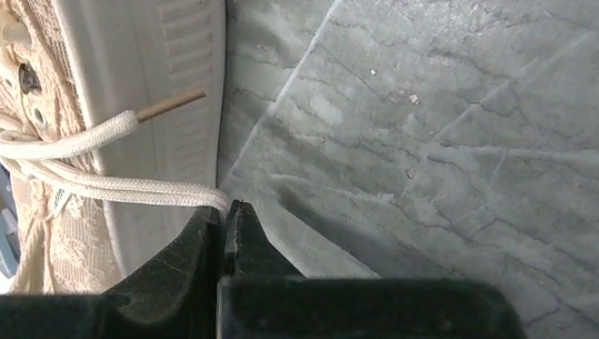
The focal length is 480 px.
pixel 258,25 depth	12.2 cm.
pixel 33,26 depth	10.8 cm.
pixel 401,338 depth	3.3 cm.
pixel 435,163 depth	10.5 cm.
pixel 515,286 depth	10.6 cm.
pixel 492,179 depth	9.7 cm.
